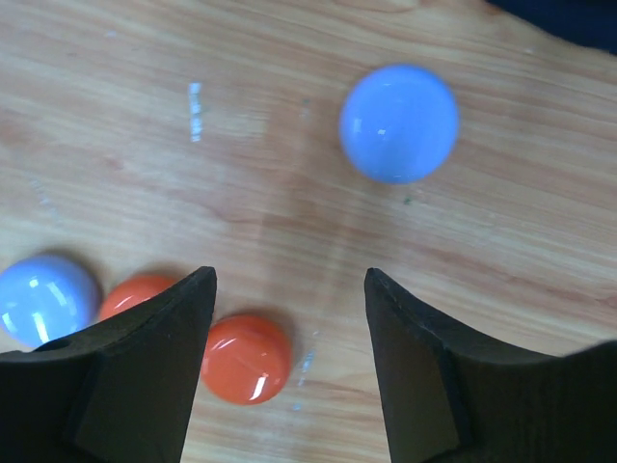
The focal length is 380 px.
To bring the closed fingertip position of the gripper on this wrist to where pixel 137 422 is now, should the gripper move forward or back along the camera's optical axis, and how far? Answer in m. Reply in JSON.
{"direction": "back", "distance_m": 0.067}

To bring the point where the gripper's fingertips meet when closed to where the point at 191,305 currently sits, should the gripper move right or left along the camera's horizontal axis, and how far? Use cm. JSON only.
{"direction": "left", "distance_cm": 3.0}

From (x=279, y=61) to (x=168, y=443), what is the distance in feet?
0.489

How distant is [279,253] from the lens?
0.191m

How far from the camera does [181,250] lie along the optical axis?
0.192 meters

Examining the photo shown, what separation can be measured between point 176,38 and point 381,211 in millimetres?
122

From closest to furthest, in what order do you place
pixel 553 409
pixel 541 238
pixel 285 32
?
pixel 553 409 < pixel 285 32 < pixel 541 238

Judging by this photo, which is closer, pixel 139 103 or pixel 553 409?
pixel 553 409

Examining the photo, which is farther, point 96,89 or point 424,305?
point 96,89

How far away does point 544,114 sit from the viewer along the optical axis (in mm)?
169

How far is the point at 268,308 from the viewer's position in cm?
20.1

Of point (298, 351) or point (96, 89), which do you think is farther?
point (298, 351)

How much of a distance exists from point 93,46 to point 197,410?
0.653 ft

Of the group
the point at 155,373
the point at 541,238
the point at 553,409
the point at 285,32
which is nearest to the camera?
the point at 553,409

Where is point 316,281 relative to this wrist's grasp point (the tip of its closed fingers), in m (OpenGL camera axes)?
(0.012, -0.008, -0.046)

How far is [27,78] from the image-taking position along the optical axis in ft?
0.554

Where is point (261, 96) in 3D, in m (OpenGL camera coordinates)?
(-0.020, 0.060, -0.169)

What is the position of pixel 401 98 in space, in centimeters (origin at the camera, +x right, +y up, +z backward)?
(3.8, 5.2, -14.9)

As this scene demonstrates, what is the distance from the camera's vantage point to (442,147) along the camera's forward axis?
15.5cm

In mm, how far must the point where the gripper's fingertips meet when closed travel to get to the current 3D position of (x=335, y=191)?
54

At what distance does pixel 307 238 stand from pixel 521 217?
4.18 inches

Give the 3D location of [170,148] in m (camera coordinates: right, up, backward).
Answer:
(-0.064, 0.038, -0.177)

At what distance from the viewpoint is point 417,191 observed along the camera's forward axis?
181 millimetres

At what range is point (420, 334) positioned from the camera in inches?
3.40

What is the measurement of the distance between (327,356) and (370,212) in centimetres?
8.5

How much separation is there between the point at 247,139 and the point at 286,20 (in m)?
0.054

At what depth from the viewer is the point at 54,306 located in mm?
180
